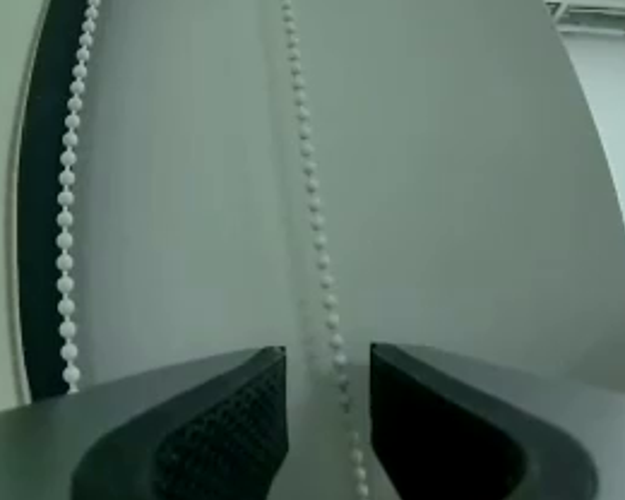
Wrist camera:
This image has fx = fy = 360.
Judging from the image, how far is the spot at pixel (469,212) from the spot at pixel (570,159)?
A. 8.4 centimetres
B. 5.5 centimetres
B
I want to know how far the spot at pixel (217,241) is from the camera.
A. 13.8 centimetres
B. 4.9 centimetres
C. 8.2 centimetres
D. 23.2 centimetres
A
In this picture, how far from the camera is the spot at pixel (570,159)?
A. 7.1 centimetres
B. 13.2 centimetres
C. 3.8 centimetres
B
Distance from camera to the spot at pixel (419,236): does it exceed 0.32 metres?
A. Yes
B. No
B
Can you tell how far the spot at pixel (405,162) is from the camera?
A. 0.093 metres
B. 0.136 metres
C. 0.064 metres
B
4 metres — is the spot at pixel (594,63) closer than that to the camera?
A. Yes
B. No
A
